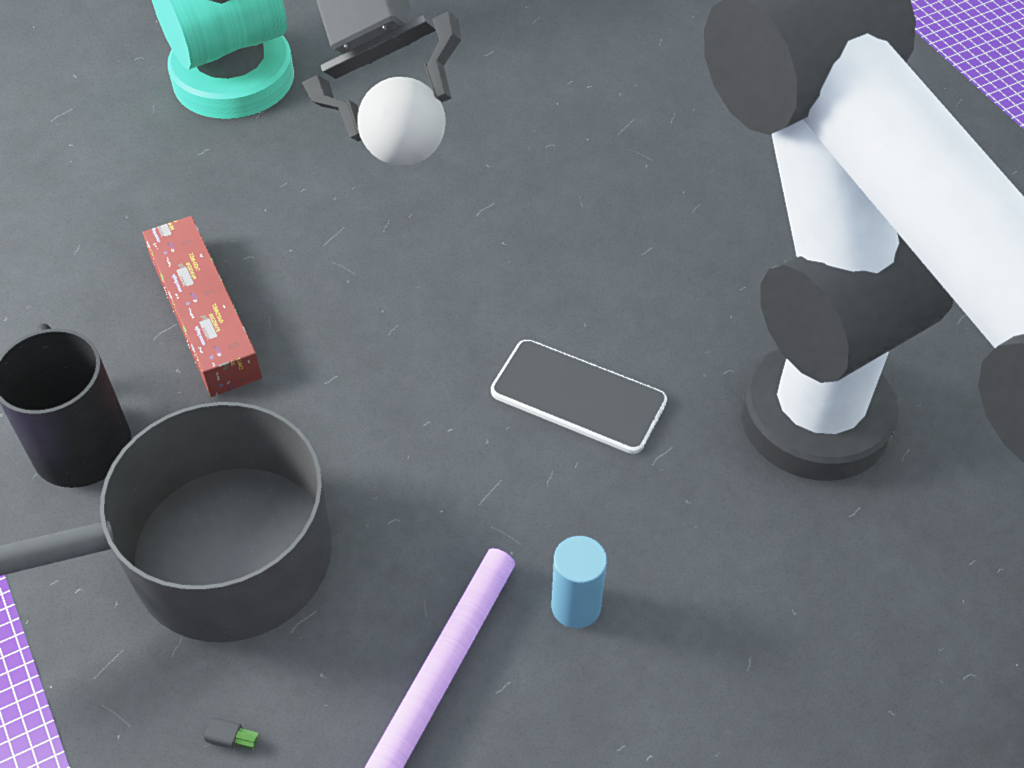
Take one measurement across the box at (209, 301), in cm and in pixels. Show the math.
Real size ≈ 5.1 cm
Opposite edges: (176, 316), (228, 294)
Size in the image = √((228 - 176)² + (316 - 294)²) = 56 px
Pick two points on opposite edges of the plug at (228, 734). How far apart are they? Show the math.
Real size ≈ 3.9 cm
Opposite edges: (207, 728), (256, 742)
Size in the image = √((256 - 207)² + (742 - 728)²) = 51 px
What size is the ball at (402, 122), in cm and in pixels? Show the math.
Real size ≈ 6.5 cm
Opposite edges: (370, 90), (432, 152)
Size in the image = √((432 - 370)² + (152 - 90)²) = 88 px
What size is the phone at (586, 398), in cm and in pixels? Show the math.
Real size ≈ 14.6 cm
Opposite edges: (505, 366), (654, 425)
Size in the image = √((654 - 505)² + (425 - 366)²) = 160 px
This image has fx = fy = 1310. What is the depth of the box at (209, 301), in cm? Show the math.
Depth = focal length × real size / size in the image = 1310 × 5.1 / 56 = 119.3 cm
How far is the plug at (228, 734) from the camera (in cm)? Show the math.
Depth = focal length × real size / size in the image = 1310 × 3.9 / 51 = 100.2 cm
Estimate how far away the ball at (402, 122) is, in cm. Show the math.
Depth = focal length × real size / size in the image = 1310 × 6.5 / 88 = 96.8 cm
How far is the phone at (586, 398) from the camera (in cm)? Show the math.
Depth = focal length × real size / size in the image = 1310 × 14.6 / 160 = 119.5 cm
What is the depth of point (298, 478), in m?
1.110
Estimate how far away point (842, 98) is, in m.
0.892
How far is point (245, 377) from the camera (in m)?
1.182
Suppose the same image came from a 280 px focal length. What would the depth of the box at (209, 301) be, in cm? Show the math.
Depth = focal length × real size / size in the image = 280 × 5.1 / 56 = 25.5 cm
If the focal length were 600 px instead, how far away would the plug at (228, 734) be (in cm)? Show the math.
Depth = focal length × real size / size in the image = 600 × 3.9 / 51 = 45.9 cm
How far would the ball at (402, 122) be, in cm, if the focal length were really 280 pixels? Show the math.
Depth = focal length × real size / size in the image = 280 × 6.5 / 88 = 20.7 cm
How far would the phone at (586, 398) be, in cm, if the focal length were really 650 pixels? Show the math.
Depth = focal length × real size / size in the image = 650 × 14.6 / 160 = 59.3 cm
